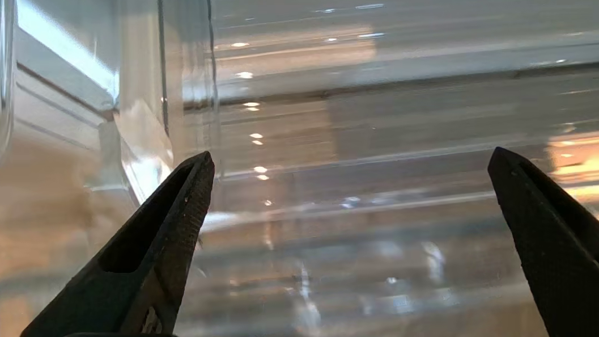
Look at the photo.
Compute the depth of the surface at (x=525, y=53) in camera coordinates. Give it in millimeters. ~293 millimeters.
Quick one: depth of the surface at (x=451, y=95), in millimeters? ~314 millimeters.
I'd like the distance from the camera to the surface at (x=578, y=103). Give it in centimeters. ~30.5 centimeters.
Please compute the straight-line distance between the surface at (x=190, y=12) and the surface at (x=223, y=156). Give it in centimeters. ~11.6 centimeters.
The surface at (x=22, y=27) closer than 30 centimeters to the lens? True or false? True.
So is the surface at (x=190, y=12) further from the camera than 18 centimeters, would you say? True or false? True.
